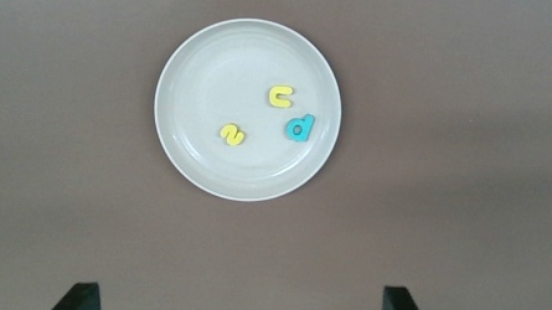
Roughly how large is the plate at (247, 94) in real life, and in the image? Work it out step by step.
True size ~ 19.9 cm
Edges: (155, 109), (340, 109)
Apparent size = 340 - 155 = 185 px
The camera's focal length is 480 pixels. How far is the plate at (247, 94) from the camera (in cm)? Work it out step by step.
Depth = focal length * true size / apparent size = 480 * 19.9 / 185 = 51.6 cm
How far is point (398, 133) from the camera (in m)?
0.539
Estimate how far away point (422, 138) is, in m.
0.540
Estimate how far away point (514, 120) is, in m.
0.536
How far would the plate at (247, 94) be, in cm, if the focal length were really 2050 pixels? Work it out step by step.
Depth = focal length * true size / apparent size = 2050 * 19.9 / 185 = 220.5 cm
